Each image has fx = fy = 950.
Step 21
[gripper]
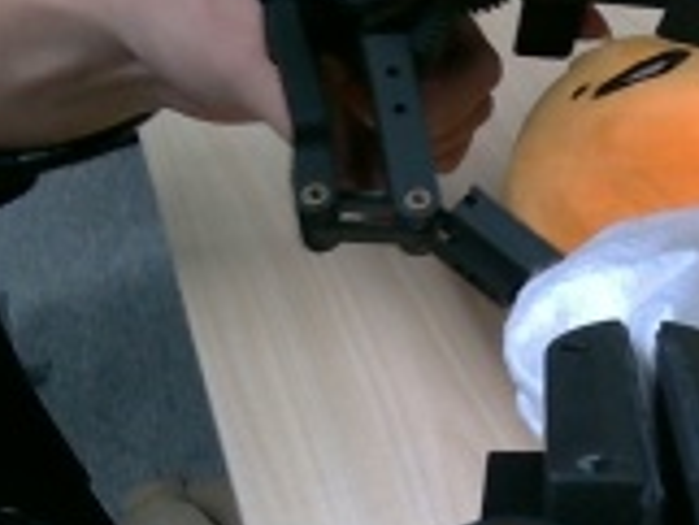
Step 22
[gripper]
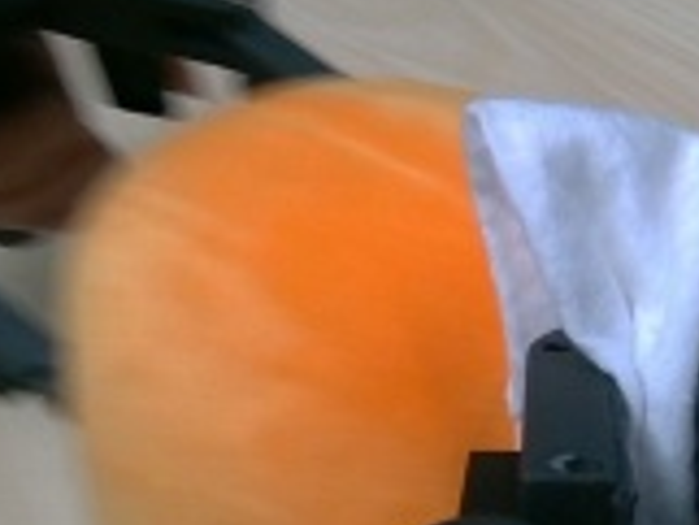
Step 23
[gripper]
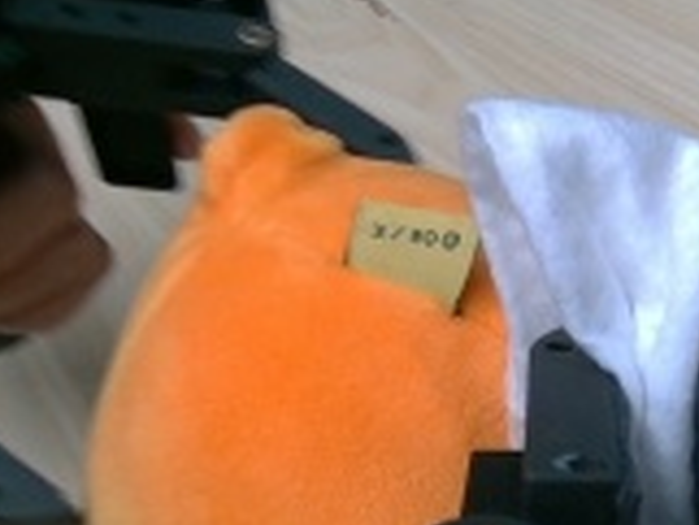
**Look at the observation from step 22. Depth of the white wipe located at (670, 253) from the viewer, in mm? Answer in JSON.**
{"answer_mm": 98}

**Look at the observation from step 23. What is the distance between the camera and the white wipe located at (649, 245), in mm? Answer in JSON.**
{"answer_mm": 106}

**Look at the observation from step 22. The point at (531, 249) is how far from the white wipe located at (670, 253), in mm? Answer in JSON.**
{"answer_mm": 16}

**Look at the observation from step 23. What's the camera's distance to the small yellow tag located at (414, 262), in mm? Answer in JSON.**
{"answer_mm": 134}

